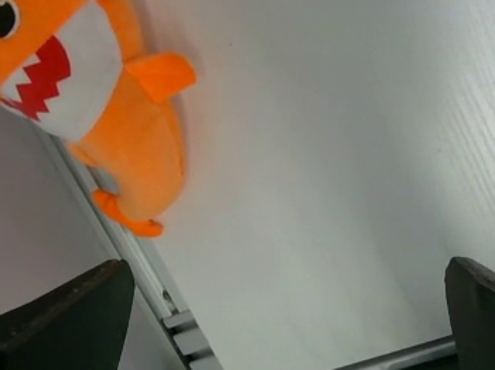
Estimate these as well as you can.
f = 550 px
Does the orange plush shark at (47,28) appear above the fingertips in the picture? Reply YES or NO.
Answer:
YES
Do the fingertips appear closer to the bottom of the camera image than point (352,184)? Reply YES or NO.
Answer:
YES
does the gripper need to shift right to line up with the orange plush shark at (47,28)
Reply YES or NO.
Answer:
NO
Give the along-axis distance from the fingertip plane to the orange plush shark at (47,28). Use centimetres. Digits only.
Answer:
19.0
